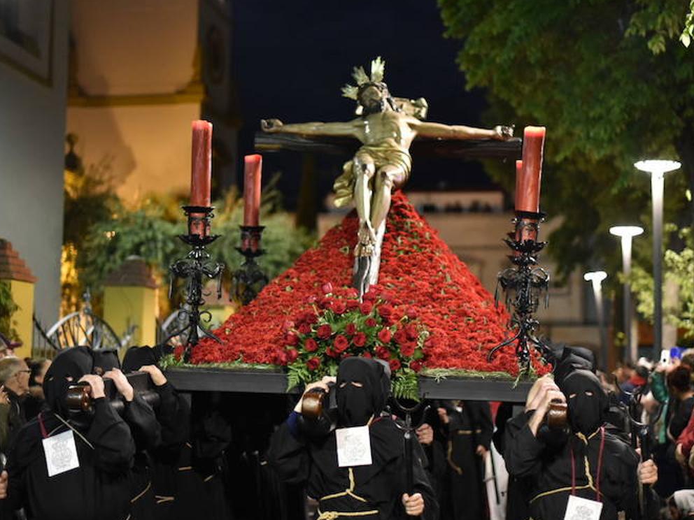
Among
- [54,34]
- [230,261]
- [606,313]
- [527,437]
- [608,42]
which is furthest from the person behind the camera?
[606,313]

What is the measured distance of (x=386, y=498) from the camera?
645cm

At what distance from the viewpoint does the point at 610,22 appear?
1805cm

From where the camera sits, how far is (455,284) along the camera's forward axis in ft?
27.0

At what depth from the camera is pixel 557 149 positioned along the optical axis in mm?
23493

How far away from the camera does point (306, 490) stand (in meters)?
6.69

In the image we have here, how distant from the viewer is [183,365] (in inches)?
301

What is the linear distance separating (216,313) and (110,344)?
6.26m

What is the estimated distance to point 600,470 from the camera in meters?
6.46

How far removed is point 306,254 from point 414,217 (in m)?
0.90

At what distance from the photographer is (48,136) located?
2844 cm

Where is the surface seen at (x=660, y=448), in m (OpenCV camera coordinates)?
(3.35, 2.01, 12.19)

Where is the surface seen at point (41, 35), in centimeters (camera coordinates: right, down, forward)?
(-732, -539, 2798)

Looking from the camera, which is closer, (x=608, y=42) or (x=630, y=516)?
(x=630, y=516)

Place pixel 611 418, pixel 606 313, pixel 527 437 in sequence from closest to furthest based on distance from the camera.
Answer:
pixel 527 437 → pixel 611 418 → pixel 606 313

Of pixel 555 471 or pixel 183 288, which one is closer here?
pixel 555 471

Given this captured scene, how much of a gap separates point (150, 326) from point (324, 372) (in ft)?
48.1

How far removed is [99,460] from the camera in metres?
6.36

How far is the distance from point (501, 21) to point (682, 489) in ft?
33.1

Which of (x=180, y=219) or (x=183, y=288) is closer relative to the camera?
(x=183, y=288)

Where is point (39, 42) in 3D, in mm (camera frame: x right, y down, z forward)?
(-7352, -5195, 27917)

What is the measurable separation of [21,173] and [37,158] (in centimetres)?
98

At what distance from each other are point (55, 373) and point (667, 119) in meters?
12.6
